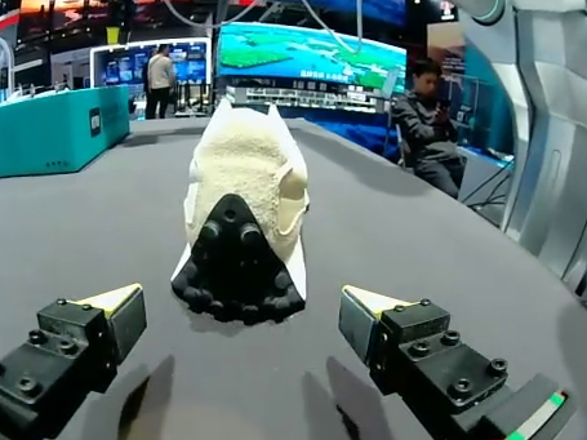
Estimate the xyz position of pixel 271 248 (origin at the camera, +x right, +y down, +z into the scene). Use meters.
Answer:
(-0.011, 0.015, 0.144)

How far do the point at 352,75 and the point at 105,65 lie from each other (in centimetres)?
462.1

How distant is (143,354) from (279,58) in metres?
2.599

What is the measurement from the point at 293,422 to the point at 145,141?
63.9 centimetres

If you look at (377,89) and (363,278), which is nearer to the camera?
(363,278)

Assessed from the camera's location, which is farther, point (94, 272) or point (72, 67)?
point (72, 67)

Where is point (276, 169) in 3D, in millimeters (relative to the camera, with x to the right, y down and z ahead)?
(-8, -25, 134)

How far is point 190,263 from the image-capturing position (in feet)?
0.512

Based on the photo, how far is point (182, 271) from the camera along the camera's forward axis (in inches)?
6.43

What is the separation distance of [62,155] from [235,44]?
226.8 cm

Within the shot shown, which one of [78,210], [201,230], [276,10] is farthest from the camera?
[276,10]

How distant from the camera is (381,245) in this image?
0.255 meters

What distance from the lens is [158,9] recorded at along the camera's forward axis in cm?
336.2

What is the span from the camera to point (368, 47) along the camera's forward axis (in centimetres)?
232.6

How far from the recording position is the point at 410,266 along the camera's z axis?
22.7 centimetres

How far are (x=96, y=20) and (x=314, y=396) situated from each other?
18.954 feet

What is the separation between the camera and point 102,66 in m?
3.664

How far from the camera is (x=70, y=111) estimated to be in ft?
0.975

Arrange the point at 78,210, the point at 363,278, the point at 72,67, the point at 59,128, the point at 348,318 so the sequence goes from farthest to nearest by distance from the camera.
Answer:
the point at 72,67 → the point at 59,128 → the point at 78,210 → the point at 363,278 → the point at 348,318

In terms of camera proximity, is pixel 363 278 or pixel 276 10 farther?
pixel 276 10

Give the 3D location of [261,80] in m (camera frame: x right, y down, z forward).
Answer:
(-0.272, -1.277, 2.269)

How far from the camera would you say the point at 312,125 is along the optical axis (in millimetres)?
905

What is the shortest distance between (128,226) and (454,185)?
1.500 m
